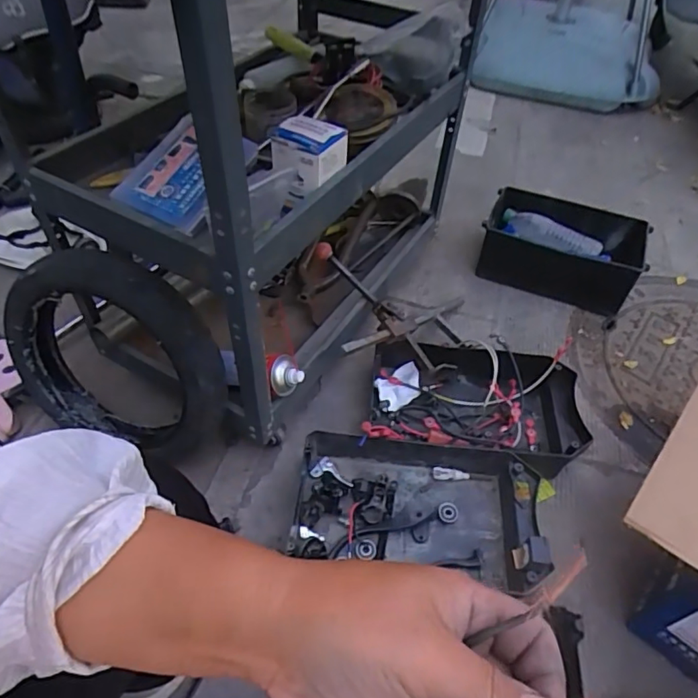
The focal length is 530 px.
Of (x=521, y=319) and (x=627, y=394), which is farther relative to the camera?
(x=521, y=319)

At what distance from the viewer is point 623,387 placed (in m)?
1.050

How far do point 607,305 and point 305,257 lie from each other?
67.6 cm

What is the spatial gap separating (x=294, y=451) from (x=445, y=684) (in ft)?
2.311

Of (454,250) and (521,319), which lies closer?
(521,319)

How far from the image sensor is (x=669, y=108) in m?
2.085

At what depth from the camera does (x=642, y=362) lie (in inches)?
43.60

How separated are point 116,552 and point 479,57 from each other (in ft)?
7.393

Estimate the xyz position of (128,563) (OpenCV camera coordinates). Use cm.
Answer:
(-9.9, 9.6, 23.7)

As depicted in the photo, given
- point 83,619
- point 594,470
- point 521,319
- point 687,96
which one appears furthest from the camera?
point 687,96

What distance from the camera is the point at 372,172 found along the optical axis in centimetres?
76.8

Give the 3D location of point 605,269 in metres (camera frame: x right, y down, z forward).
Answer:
(0.538, -0.167, 1.110)

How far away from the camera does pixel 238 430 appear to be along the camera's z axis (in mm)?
902

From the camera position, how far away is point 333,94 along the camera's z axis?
0.840 metres

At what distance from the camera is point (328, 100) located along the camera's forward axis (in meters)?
0.839

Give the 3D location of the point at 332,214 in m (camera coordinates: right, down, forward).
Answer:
(-0.021, -0.172, 0.676)

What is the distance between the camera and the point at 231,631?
0.724ft

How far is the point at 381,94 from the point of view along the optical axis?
33.35 inches

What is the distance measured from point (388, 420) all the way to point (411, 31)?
27.40 inches

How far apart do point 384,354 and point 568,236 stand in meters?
0.546

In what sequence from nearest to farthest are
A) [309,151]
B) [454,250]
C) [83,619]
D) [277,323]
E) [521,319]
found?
[83,619] < [309,151] < [277,323] < [521,319] < [454,250]

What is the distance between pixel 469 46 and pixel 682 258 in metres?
0.811

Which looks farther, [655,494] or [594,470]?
[594,470]
